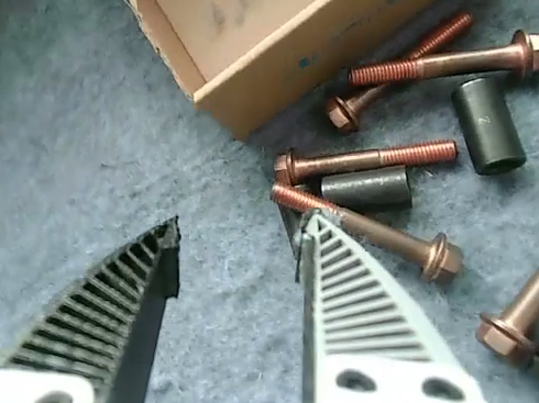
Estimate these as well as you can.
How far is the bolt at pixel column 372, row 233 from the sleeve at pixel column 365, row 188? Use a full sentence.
Measured in 3D, the distance from the bolt to the sleeve is 1.8 cm.
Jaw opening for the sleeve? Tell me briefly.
The true width of the sleeve is 1.5 cm.
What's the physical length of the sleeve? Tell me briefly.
In real life, the sleeve is about 3.4 cm long.
